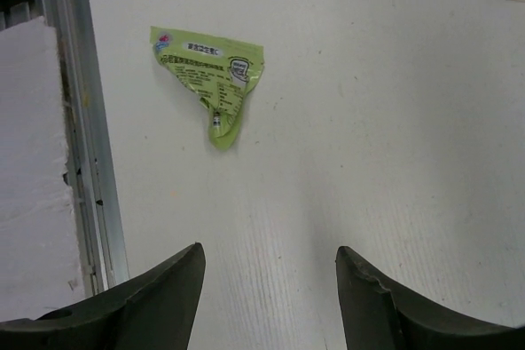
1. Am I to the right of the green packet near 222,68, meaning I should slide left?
yes
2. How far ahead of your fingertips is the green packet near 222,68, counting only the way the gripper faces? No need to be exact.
~0.18 meters
